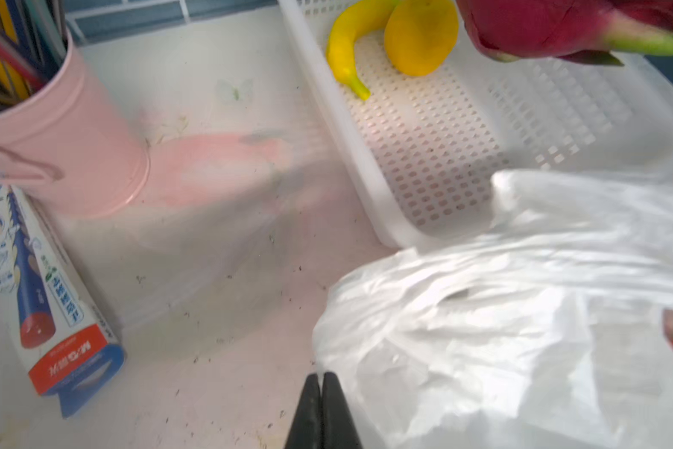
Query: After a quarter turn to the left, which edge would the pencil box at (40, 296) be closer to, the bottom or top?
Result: bottom
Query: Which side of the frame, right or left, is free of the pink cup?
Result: right
